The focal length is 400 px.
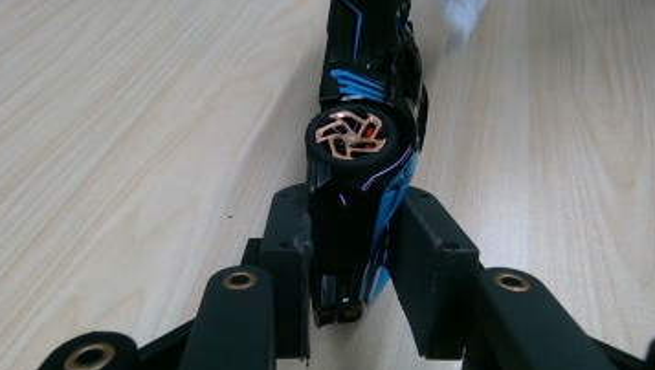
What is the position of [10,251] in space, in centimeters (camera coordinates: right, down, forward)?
(-12.4, 2.6, 15.0)

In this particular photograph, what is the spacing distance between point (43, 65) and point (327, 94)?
222 millimetres

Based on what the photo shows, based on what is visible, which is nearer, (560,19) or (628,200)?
(628,200)

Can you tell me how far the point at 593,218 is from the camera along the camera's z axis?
15.5cm

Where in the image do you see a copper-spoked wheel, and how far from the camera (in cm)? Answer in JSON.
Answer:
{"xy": [367, 127], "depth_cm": 8.0}

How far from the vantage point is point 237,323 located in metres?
0.059

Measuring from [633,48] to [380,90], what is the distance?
0.214 metres

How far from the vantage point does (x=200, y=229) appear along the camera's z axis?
15.5cm

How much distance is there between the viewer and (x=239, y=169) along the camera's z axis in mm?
174

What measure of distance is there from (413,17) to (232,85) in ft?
0.392

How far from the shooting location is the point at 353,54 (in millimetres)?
93

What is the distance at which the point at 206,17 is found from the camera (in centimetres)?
25.3

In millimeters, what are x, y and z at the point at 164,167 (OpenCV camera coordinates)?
(-73, -8, 176)

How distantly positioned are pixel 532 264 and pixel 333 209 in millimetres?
101

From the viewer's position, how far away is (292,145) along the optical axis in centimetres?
18.2

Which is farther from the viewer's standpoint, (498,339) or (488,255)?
(488,255)

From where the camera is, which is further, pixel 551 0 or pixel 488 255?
pixel 551 0

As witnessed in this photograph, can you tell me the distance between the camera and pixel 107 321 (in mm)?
133
